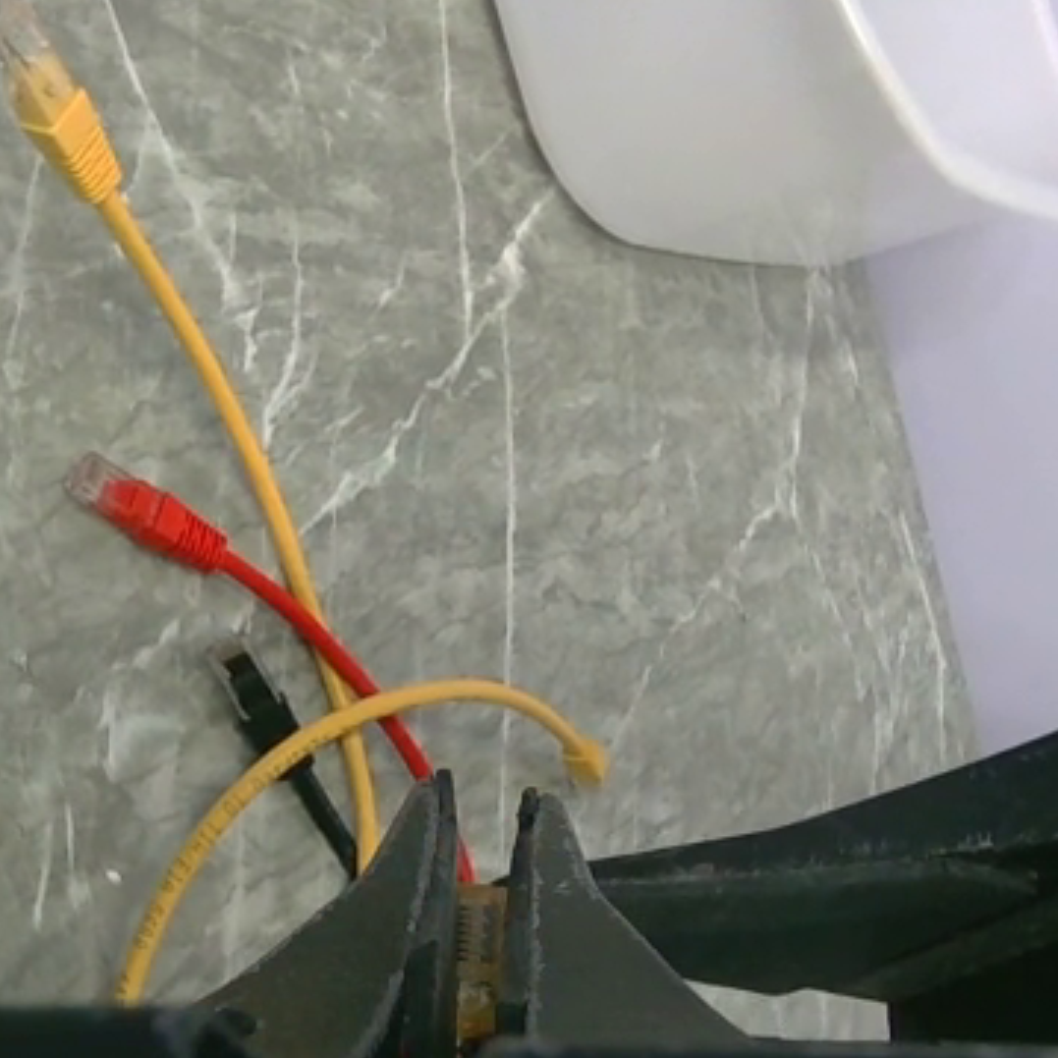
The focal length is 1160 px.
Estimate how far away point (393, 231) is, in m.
0.401
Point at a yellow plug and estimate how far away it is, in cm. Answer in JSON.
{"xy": [57, 116], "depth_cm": 24.0}
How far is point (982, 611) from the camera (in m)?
0.755
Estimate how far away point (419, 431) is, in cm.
39.5
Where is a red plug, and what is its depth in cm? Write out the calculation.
Position in the image: (142, 508)
Opposite edges: (72, 472), (221, 555)
Size in pixels = √((221 - 72)² + (555 - 472)²) = 171 px
Real size ≈ 4.3 cm
Depth = focal length · real size / size in pixels = 1160 · 4.3 / 171 = 29.2 cm
